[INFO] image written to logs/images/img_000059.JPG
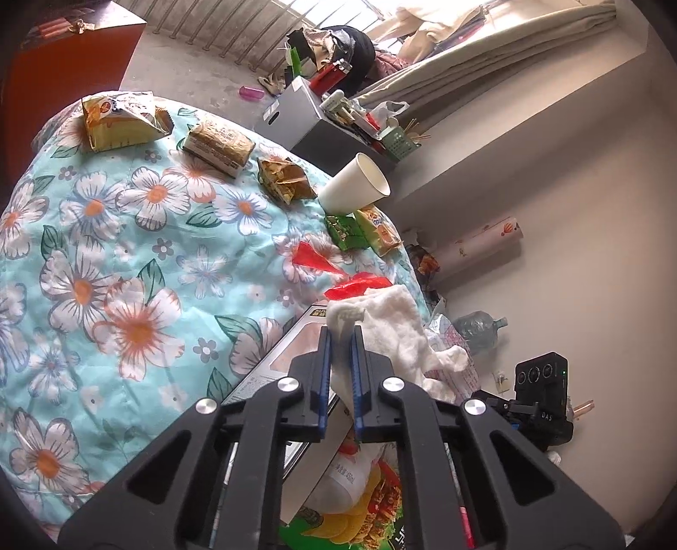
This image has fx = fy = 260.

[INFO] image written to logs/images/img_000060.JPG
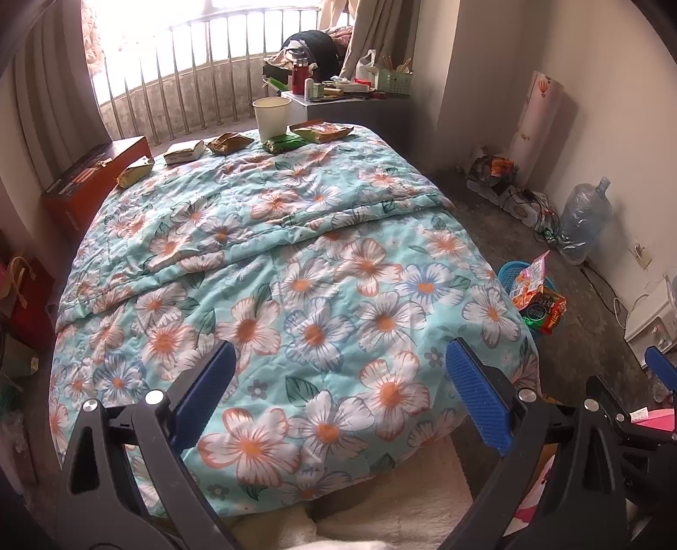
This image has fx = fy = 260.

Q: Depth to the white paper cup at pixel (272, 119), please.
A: The white paper cup at pixel (272, 119) sits 0.420 m from the camera.
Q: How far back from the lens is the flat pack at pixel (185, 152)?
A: From where the picture was taken, the flat pack at pixel (185, 152) is about 0.405 m away.
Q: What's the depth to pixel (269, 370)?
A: The depth of pixel (269, 370) is 0.212 m.
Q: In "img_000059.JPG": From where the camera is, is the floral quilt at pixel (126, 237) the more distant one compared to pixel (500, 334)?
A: No.
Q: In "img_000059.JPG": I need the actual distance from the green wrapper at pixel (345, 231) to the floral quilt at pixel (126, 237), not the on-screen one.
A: The distance separating the green wrapper at pixel (345, 231) and the floral quilt at pixel (126, 237) is roughly 0.271 m.
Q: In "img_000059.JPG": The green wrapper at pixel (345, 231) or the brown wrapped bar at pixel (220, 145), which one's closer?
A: In the depth comparison of the brown wrapped bar at pixel (220, 145) and the green wrapper at pixel (345, 231), the closer one is the brown wrapped bar.
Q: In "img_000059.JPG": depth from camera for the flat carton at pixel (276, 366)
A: Seen from the camera, the flat carton at pixel (276, 366) lies at a depth of 0.194 m.
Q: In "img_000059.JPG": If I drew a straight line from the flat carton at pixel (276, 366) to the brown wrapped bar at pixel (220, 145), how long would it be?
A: The distance from the flat carton at pixel (276, 366) to the brown wrapped bar at pixel (220, 145) is 0.223 m.
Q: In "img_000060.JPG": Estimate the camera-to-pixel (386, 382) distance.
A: Measured from the camera, pixel (386, 382) is 0.209 m away.
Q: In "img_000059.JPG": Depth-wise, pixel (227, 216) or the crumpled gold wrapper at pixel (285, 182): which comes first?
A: From the camera's viewpoint, the closer of pixel (227, 216) and the crumpled gold wrapper at pixel (285, 182) is pixel (227, 216).
